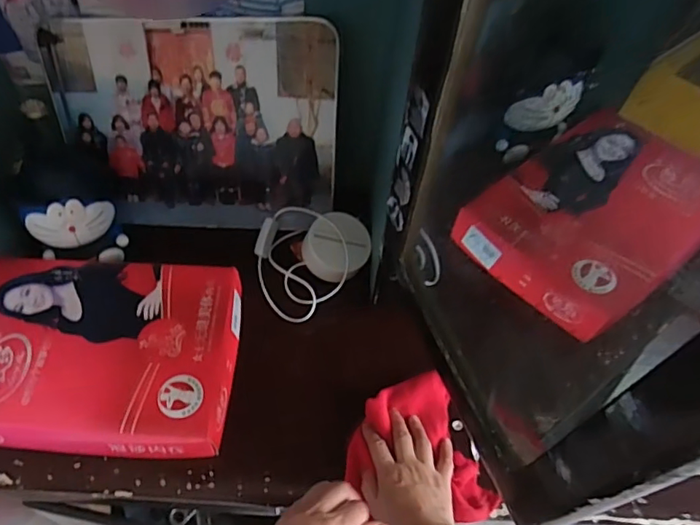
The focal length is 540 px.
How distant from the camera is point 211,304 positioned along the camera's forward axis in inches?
27.00

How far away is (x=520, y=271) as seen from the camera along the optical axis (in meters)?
0.780

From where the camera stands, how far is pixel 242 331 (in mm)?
734

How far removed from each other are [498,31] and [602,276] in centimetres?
38.3

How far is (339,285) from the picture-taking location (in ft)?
2.473

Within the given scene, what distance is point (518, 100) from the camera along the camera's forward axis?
2.875ft

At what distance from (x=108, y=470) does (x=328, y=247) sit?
1.361 feet

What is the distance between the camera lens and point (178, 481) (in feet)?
2.013

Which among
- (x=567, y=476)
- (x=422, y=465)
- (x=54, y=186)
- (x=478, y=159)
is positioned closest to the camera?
(x=567, y=476)

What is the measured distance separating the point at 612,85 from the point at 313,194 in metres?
0.496

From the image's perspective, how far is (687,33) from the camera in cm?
181.4

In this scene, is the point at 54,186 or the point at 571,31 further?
the point at 571,31

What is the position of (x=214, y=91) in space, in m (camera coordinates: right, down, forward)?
(-0.188, -0.227, 0.731)

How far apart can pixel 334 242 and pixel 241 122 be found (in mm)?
211

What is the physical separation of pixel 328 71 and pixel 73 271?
0.435 m

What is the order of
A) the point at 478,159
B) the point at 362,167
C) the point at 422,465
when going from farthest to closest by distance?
1. the point at 478,159
2. the point at 362,167
3. the point at 422,465

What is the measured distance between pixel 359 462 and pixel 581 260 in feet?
1.357

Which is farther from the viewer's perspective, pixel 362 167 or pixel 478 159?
pixel 478 159

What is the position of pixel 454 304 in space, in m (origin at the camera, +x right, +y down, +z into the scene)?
(0.160, 0.073, 0.887)

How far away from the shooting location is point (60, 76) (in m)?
0.716

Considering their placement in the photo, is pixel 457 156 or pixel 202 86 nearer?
pixel 202 86

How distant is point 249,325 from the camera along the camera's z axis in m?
0.741

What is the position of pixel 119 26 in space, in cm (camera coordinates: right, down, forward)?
(-30.1, -30.0, 68.8)
